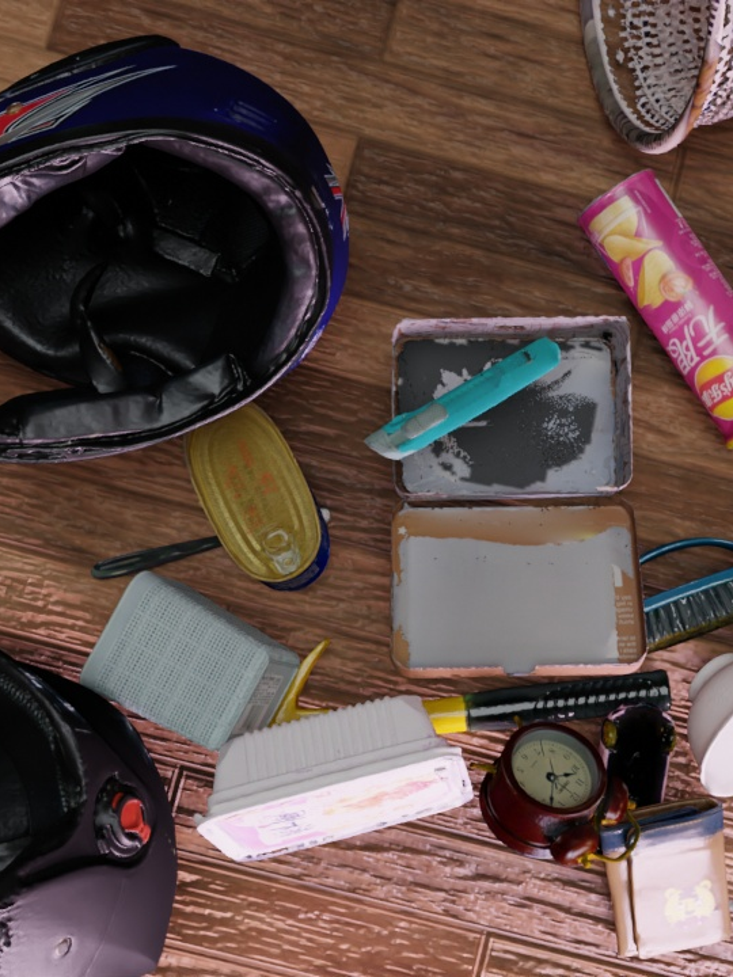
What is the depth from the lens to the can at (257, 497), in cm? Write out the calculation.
Edges: (215, 420), (306, 586)
Real size parallel to the image plane: about 13.7 cm
Size in the image = sqrt((306 - 215)^2 + (586 - 420)^2) = 189 px
Focal length: about 1250 px
Depth = focal length * real size / size in the image = 1250 * 13.7 / 189 = 90.6 cm
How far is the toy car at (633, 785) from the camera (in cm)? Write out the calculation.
Edges: (635, 703), (632, 845)
Real size parallel to the image plane: about 10.4 cm
Size in the image = sqrt((635 - 632)^2 + (845 - 703)^2) = 142 px
Depth = focal length * real size / size in the image = 1250 * 10.4 / 142 = 91.5 cm
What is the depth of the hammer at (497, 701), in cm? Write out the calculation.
Edges: (292, 681), (670, 706)
Real size parallel to the image plane: about 28.0 cm
Size in the image = sqrt((670 - 292)^2 + (706 - 681)^2) = 379 px
Depth = focal length * real size / size in the image = 1250 * 28.0 / 379 = 92.3 cm
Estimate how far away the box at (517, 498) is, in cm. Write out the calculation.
Edges: (517, 318), (517, 676)
Real size parallel to the image plane: about 25.9 cm
Size in the image = 676 - 318 = 358 px
Depth = focal length * real size / size in the image = 1250 * 25.9 / 358 = 90.4 cm
